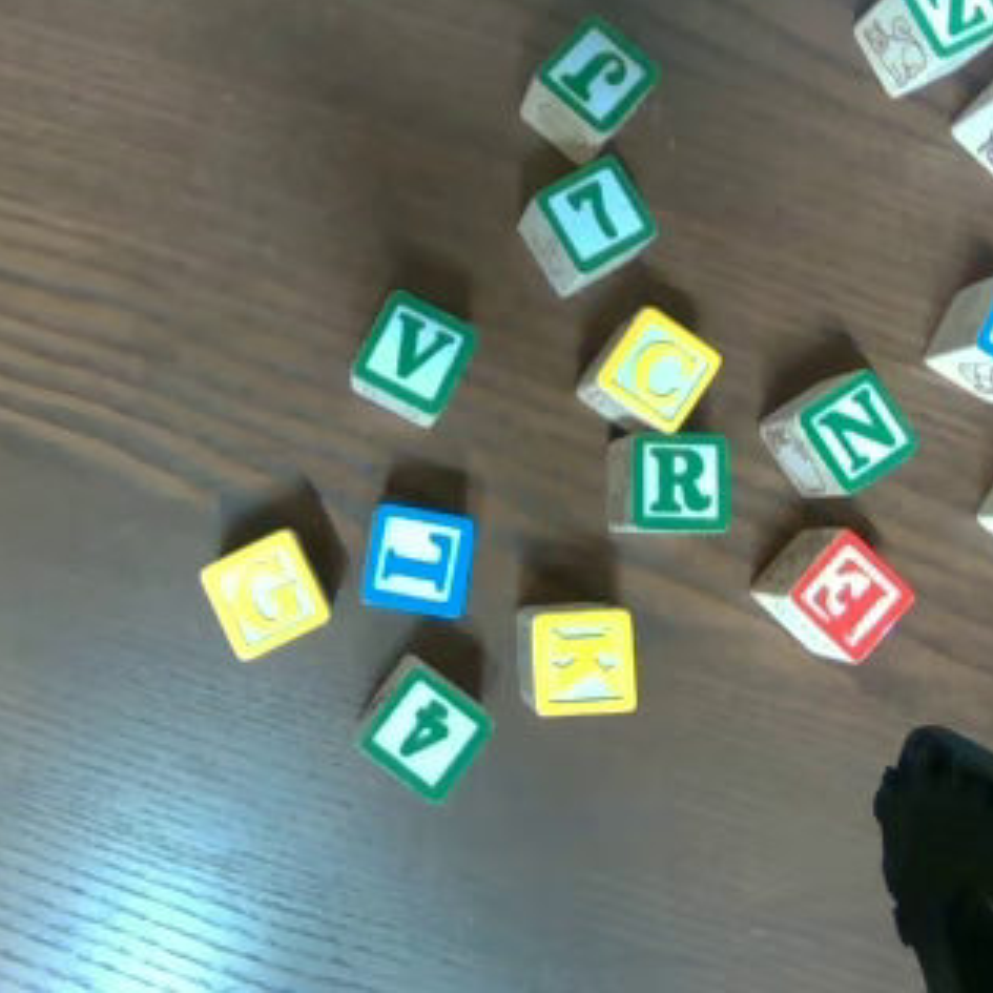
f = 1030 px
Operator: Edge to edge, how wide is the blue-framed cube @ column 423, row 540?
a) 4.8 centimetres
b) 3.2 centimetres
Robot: b)
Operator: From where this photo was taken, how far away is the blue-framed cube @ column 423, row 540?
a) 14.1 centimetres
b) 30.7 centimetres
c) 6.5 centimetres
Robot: b)
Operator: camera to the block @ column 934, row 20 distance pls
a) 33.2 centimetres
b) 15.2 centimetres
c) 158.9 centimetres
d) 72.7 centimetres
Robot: a)
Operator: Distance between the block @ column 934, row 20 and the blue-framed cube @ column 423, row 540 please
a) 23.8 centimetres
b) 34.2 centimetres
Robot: a)
